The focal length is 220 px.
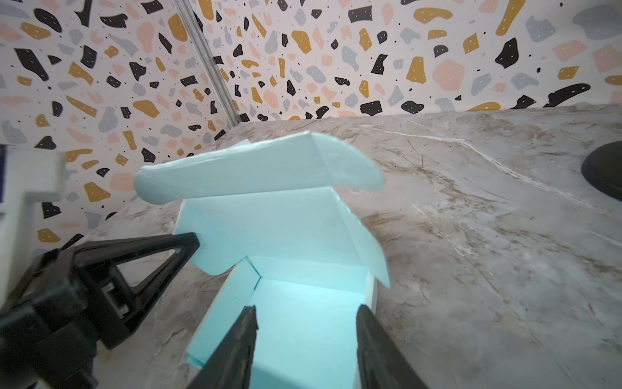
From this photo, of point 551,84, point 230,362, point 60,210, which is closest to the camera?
point 230,362

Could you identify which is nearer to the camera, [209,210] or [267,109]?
[209,210]

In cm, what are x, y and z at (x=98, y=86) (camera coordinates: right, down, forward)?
(-51.9, -24.8, 54.8)

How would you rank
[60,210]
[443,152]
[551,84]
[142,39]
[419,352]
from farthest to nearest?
[142,39], [60,210], [551,84], [443,152], [419,352]

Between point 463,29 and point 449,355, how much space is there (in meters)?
0.502

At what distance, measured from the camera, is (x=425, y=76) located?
48.1cm

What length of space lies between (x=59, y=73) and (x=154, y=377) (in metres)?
0.645

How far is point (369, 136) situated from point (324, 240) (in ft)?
1.169

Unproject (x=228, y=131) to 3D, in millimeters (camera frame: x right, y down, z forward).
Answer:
(-274, -201, 780)

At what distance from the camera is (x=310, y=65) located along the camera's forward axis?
23.51 inches

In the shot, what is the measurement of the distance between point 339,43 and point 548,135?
431 mm

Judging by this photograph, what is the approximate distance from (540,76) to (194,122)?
87.6cm

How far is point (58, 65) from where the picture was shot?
19.30 inches

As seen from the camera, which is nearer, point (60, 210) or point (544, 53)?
point (544, 53)

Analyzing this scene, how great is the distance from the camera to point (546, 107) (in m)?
0.380

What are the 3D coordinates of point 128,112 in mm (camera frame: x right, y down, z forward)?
(-489, -204, 602)

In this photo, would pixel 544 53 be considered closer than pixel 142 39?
Yes

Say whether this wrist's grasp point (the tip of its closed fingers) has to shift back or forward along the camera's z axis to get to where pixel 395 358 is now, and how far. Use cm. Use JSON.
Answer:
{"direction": "back", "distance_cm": 2.9}

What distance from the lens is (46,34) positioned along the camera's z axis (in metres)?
0.472

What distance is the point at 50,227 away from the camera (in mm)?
509

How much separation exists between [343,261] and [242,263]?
122 mm

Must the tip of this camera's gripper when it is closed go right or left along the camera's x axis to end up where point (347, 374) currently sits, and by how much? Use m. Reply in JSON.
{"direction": "right", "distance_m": 0.036}

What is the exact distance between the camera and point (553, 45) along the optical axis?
14.37 inches

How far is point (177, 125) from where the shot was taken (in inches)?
27.74

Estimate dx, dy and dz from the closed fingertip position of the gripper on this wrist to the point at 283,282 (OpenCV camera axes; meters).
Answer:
(-0.026, 0.052, 0.171)

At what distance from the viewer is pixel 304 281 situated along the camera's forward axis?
24.8 centimetres

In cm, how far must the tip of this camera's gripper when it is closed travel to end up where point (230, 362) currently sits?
3.7
